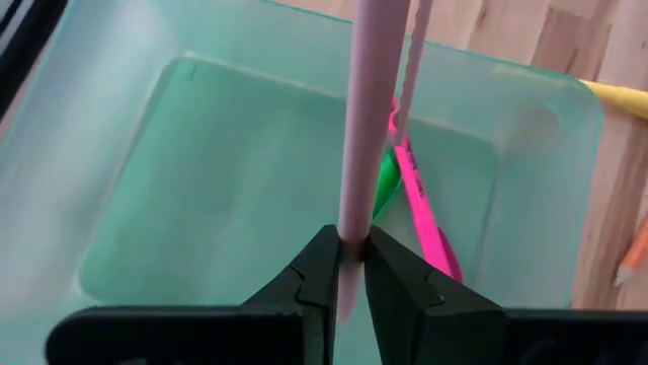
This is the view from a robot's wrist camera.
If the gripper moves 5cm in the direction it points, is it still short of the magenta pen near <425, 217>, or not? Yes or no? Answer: Yes
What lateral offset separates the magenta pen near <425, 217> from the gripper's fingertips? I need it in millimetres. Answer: Right by 49mm
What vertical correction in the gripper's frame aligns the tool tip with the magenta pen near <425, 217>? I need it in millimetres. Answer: Down by 29mm
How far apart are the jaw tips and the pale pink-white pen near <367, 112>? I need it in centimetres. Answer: 5.0cm
